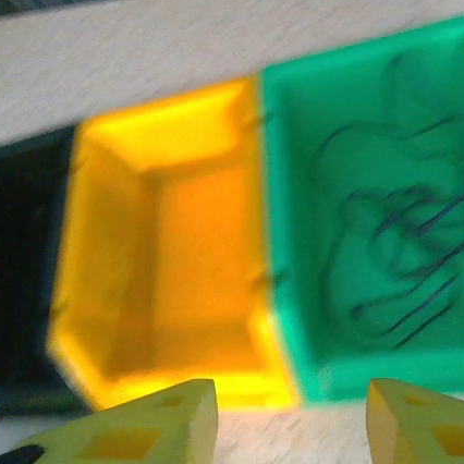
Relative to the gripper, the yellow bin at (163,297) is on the left.
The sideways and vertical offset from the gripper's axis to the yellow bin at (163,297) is 86 millimeters to the left and 94 millimeters down.
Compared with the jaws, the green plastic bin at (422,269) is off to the right.
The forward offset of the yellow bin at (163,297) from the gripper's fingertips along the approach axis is 179 millimeters.
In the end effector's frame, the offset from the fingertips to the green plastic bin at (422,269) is 79 millimeters to the right, 53 millimeters down and 150 millimeters forward.
